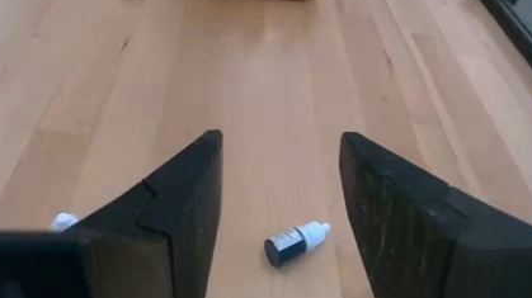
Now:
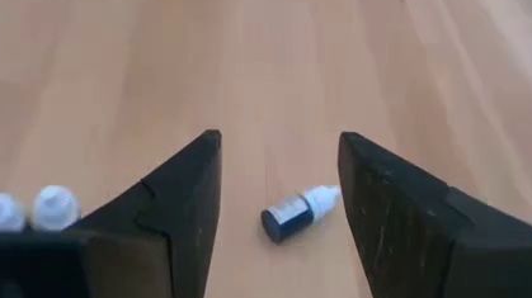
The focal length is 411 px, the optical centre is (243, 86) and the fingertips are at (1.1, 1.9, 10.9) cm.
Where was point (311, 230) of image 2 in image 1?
[304, 258]
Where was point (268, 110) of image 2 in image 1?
[272, 158]
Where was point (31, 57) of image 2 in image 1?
[85, 113]
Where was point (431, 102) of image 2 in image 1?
[412, 155]
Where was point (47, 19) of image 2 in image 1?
[98, 83]
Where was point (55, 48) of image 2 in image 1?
[103, 106]
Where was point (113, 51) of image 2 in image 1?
[149, 108]
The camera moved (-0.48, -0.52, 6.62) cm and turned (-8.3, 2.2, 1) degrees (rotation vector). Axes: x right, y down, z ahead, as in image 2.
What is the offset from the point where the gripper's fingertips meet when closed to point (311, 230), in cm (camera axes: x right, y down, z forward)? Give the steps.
Same point in image 1: (304, 258)
Lens distortion: small
Without the rotation = (304, 258) rotated by (8.3, -2.2, -1) degrees = (288, 190)
Disparity in y = 190 - 230 = -40 px
Pixels from centre = 190 - 86 = 104 px
Depth = (focal length * move down - pixels from centre * move ahead) / disparity = (411 * (-0.52) - 104 * 6.62) / (-40) = (-213.72 - 688.48) / (-40) = -902.2 / (-40) = 22.6 cm
Right of the camera = (x - centre x) * depth / focal length = (311 - 243) * 22.6 / 411 = 3.7 cm
Down from the camera = (y - centre y) * depth / focal length = (230 - 86) * 22.6 / 411 = 7.9 cm
From the fingertips = (right, down, depth) - fingertips = (3.7, 7.9, 22.6) - (1.1, 1.9, 10.9) = (2.6, 6.0, 11.7) cm
If I closed now, would that point be between the fingertips? no
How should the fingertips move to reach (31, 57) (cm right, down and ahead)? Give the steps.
Same point in image 1: (85, 113)
Lens distortion: small
Without the rotation = (85, 113) rotated by (8.3, -2.2, -1) degrees = (66, 56)
Disparity in x = 66 - 31 = 35 px
Pixels from centre = 66 - 243 = -177 px
Depth = (focal length * move right - pixels from centre * move ahead) / disparity = (411 * (-0.48) - (-177) * 6.62) / 35 = (-197.28 - (-1171.74)) / 35 = 974.46 / 35 = 27.8 cm
Right of the camera ≈ -14.5 cm
Down from the camera ≈ -1.9 cm
From the fingertips = (right, down, depth) - fingertips = (-14.5, -1.9, 27.8) - (1.1, 1.9, 10.9) = (-15.6, -3.8, 16.9) cm
If I closed now, would that point be between the fingertips? no
